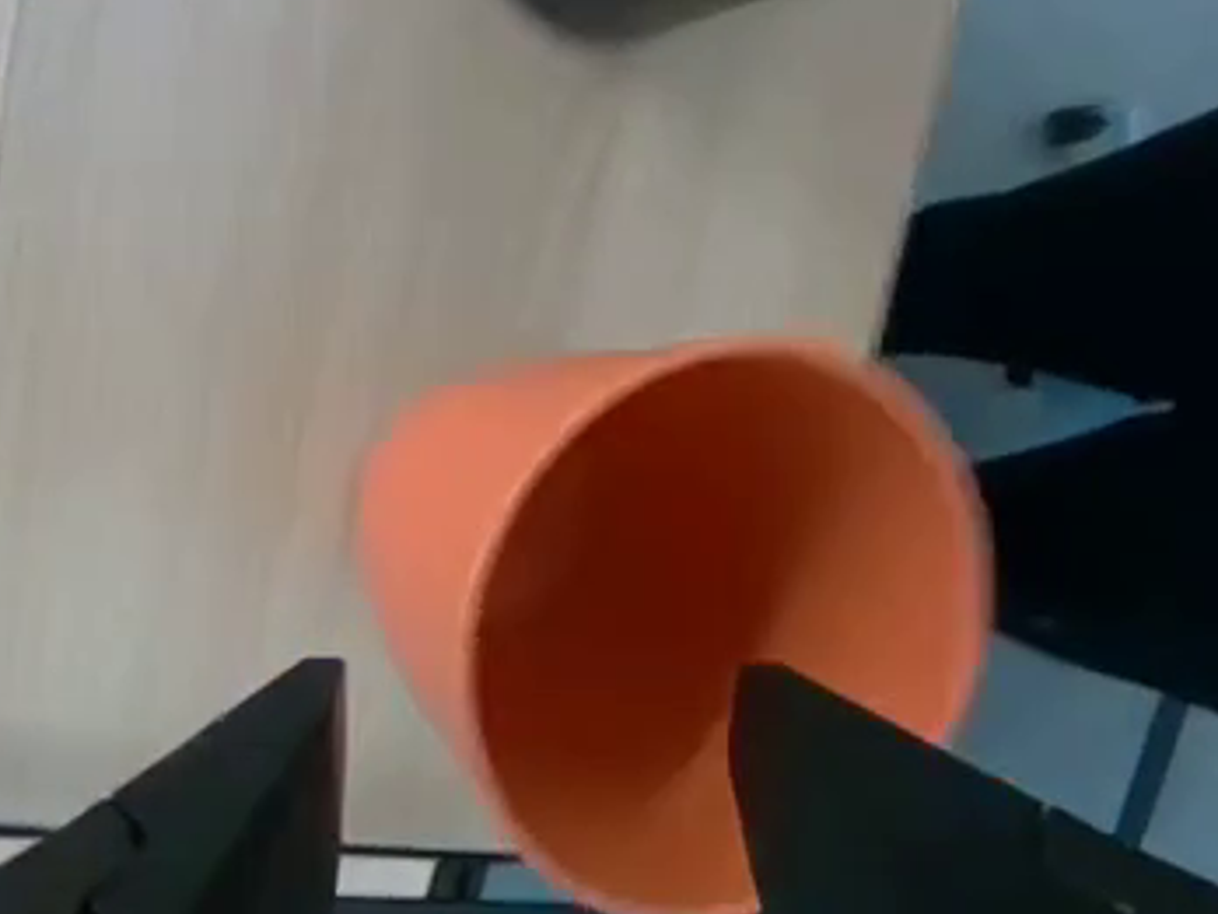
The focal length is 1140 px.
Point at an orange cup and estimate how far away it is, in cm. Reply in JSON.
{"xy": [663, 516], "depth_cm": 21.4}
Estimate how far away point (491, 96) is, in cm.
22.8
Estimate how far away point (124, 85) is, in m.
0.21
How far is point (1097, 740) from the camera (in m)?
1.58
